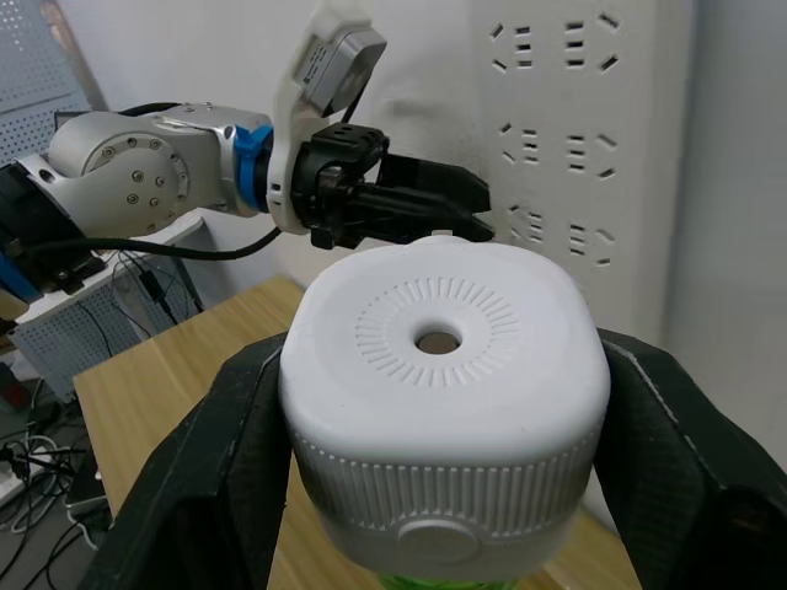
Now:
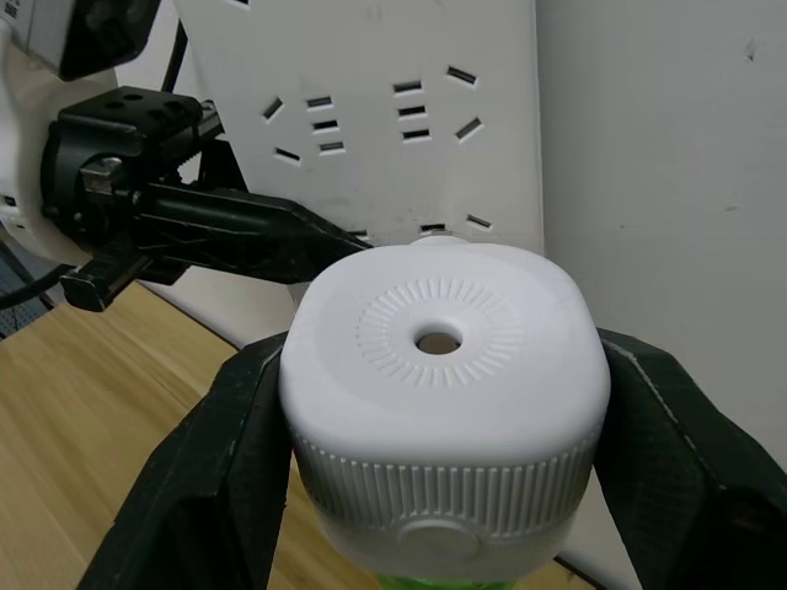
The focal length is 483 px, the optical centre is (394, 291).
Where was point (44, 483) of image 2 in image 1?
hidden
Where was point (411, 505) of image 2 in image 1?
on the gripper
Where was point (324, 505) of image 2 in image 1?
on the gripper
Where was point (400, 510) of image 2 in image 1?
on the gripper
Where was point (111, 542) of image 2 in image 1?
on the gripper
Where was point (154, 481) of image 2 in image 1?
on the gripper
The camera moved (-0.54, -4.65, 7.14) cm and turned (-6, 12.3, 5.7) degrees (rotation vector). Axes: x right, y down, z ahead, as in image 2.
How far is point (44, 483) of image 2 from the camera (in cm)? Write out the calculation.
In image 1: hidden, so can't triangulate
Depth by eye ≈ 42.1 cm
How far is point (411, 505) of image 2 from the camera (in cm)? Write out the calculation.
In image 1: it moves with the camera, so can't triangulate
Depth by eye ≈ 7.2 cm
